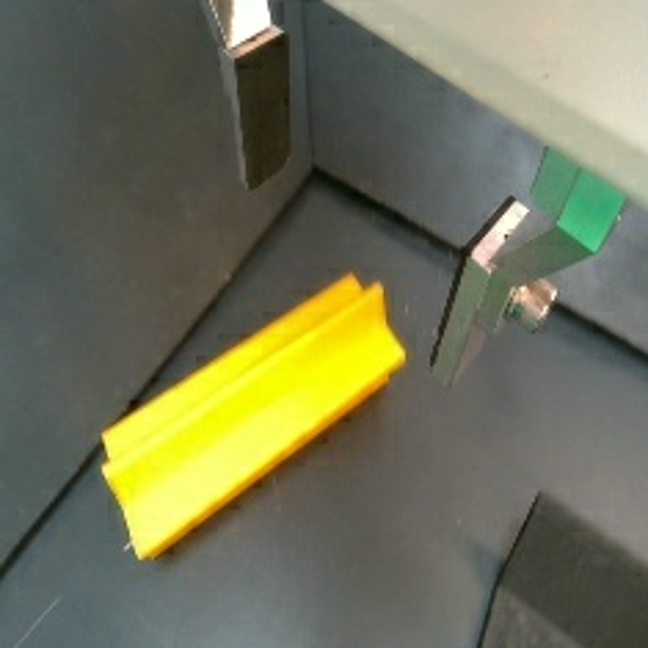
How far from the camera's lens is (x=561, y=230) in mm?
94

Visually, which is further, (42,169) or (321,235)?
(321,235)

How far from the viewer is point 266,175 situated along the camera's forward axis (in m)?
0.175

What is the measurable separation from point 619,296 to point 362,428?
176 mm

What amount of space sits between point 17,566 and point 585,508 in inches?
11.72

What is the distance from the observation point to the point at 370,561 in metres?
0.218

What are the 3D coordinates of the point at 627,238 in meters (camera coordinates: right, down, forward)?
(0.190, -0.040, 0.270)

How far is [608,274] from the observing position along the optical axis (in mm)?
275

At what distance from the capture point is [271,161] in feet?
0.569

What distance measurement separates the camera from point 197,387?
221 millimetres

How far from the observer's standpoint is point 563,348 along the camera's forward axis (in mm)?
281

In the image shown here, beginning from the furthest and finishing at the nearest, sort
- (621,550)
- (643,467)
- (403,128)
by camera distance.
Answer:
(403,128) → (643,467) → (621,550)

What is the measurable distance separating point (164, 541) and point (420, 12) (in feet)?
0.611

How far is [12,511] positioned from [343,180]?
0.262 meters

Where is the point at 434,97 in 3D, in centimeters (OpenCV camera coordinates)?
(7.8, -12.0, 30.9)

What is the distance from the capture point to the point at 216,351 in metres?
0.273

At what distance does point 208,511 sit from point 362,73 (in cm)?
25.6

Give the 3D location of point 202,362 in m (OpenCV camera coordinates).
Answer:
(-0.076, 0.018, 0.269)

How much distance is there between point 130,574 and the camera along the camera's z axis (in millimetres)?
212

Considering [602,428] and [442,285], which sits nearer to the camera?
[602,428]

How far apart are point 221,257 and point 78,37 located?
0.120 m

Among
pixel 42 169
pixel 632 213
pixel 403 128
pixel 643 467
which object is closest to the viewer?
pixel 42 169
